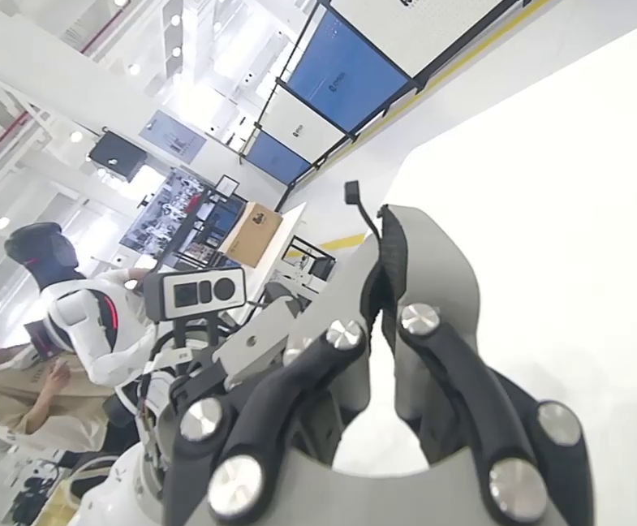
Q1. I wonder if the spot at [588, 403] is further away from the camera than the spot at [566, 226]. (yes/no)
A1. No

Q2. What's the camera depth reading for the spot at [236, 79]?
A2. About 5.17 m

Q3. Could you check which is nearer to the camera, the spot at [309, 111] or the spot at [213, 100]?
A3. The spot at [309, 111]

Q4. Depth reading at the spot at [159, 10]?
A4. About 4.59 m

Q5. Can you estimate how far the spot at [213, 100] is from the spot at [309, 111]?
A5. About 2.04 m

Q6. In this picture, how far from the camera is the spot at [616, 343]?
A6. About 0.21 m

